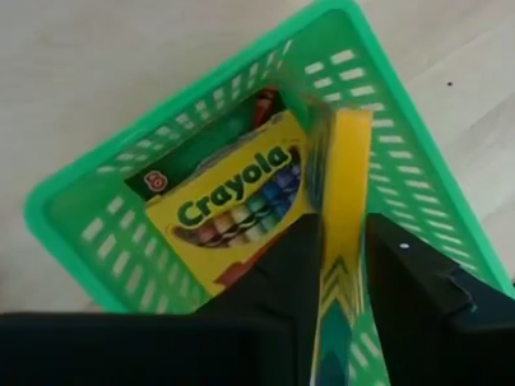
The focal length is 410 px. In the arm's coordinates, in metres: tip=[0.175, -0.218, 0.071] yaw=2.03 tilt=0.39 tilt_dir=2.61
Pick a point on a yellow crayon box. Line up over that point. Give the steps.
Yellow crayon box: at (231, 208)
Where the gripper would land: (340, 232)
Error right in the picture: about -0.018 m
Error up in the picture: about -0.008 m (measured parallel to the ground, though from here the point appears above the landing spot)
Picture right, in the arm's axes = (cos(yaw), sin(yaw)) = (cos(2.03), sin(2.03)) = (-0.443, 0.896)
Picture up, in the arm's axes = (-sin(yaw), cos(yaw)) = (-0.896, -0.443)
Move = error right * picture right + error up * picture up = -0.018 * (-0.443, 0.896) + (-0.008) * (-0.896, -0.443) = (0.015, -0.013) m
Target = tip + move = (0.175, -0.218) + (0.015, -0.013) = (0.190, -0.231) m
Length of the move = sqrt(0.015^2 + (-0.013)^2) = 0.01985 m
Already lined up (within 0.02 m)? 0.01985 < 0.02, so yes
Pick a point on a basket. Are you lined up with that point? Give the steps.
Basket: at (319, 54)
Where the gripper would land: (340, 232)
Error right in the picture: about 0.010 m (measured parallel to the ground, though from here the point appears left of the landing spot)
Error up in the picture: about 0.051 m
Picture right, in the arm's axes = (cos(yaw), sin(yaw)) = (cos(2.03), sin(2.03)) = (-0.443, 0.896)
Picture up, in the arm's axes = (-sin(yaw), cos(yaw)) = (-0.896, -0.443)
Move = error right * picture right + error up * picture up = 0.010 * (-0.443, 0.896) + 0.051 * (-0.896, -0.443) = (-0.050, -0.014) m
Target = tip + move = (0.175, -0.218) + (-0.050, -0.014) = (0.125, -0.232) m
Length of the move = sqrt((-0.050)^2 + (-0.014)^2) = 0.052 m
Lined up (within 0.02 m)? 0.052 >= 0.02, so no
